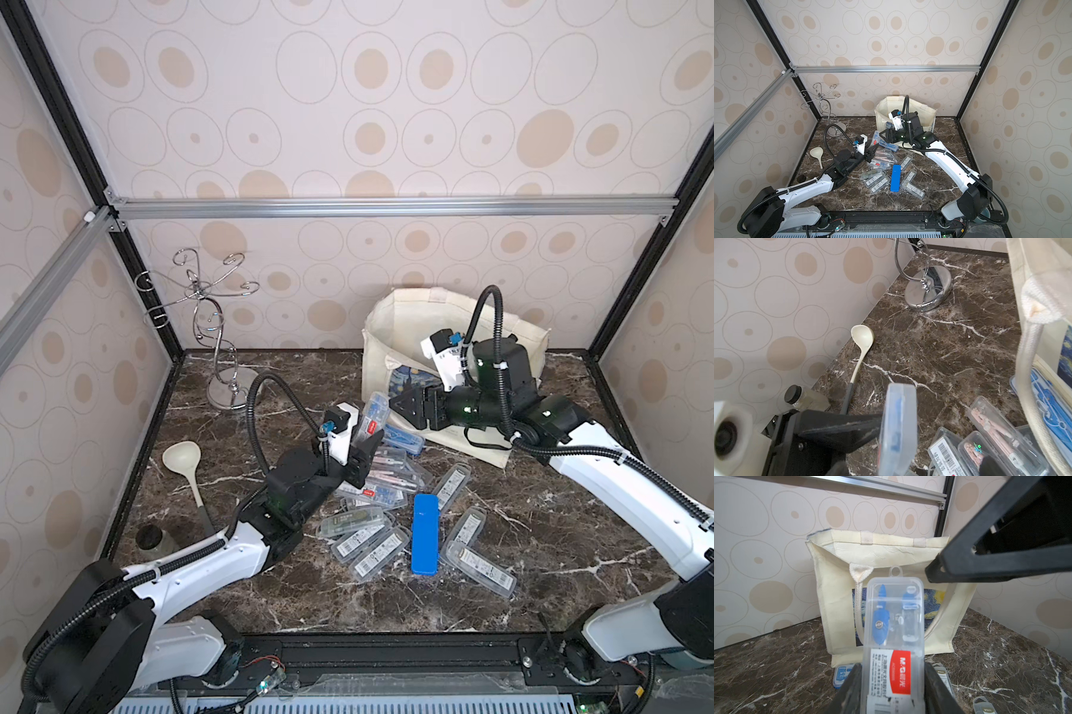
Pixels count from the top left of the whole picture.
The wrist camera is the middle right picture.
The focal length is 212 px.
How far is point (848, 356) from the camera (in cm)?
64.3
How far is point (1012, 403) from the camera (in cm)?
36.8
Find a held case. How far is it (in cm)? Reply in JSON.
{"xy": [897, 430], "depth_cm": 11.4}
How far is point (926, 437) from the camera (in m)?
0.41
